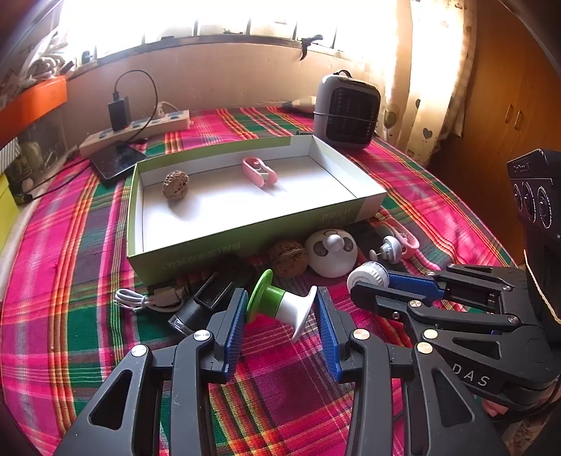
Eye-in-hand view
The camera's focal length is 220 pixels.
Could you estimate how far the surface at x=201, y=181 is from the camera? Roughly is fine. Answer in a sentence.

It's roughly 0.24 m from the lens.

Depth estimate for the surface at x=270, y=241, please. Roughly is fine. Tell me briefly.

About 0.17 m from the camera.

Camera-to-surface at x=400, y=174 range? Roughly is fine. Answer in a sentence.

I'd say 0.33 m.

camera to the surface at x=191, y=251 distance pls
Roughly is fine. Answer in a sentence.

The depth is 0.14 m.

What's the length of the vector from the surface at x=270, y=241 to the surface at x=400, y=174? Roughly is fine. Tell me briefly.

Best guess: 0.29 m.

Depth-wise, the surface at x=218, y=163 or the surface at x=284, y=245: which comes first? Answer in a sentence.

The nearer one is the surface at x=284, y=245.

